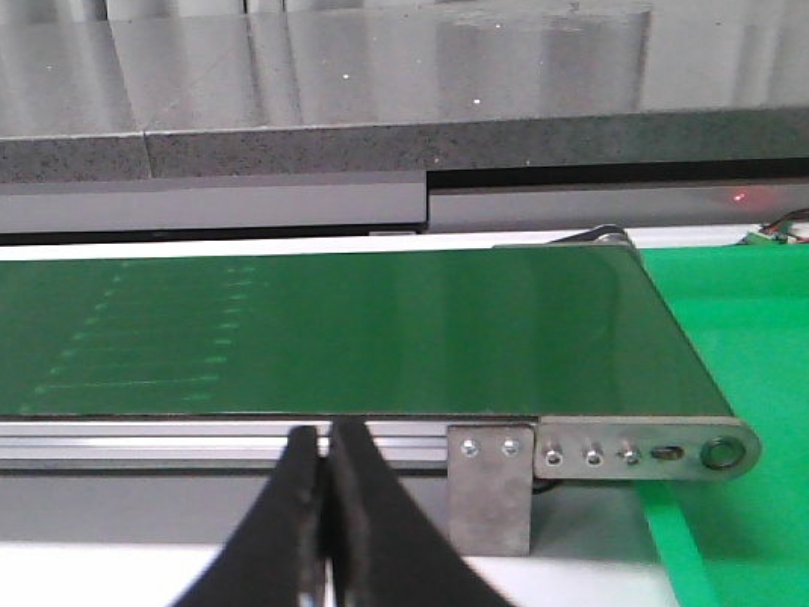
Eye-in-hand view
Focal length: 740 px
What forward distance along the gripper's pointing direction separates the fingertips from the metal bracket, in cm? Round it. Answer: 16
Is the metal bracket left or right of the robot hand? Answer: right
